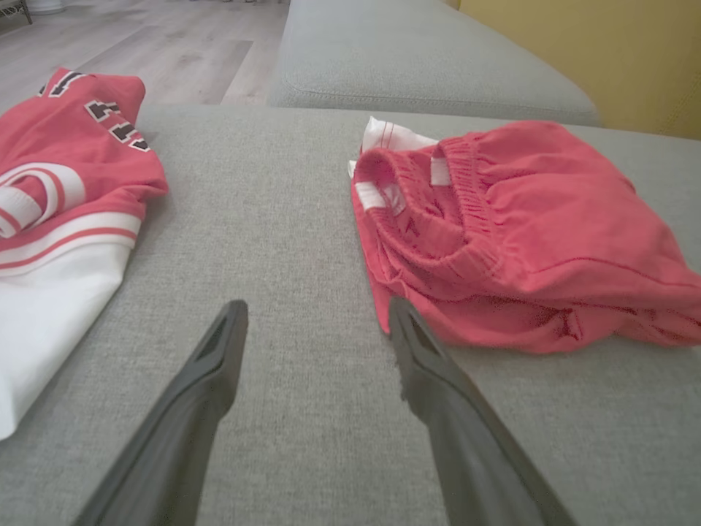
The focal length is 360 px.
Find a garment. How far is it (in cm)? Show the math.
Position in the image: (512, 234)
Opposite edges: (359, 233), (675, 239)
Apparent size = sqrt((675 - 359)^2 + (239 - 233)^2) = 316 px
Physical size: about 15.2 cm
Distance = focal length * physical size / apparent size = 360 * 15.2 / 316 = 17.3 cm
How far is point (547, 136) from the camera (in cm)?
21.2
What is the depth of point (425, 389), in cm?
7.9
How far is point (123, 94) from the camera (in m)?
0.28
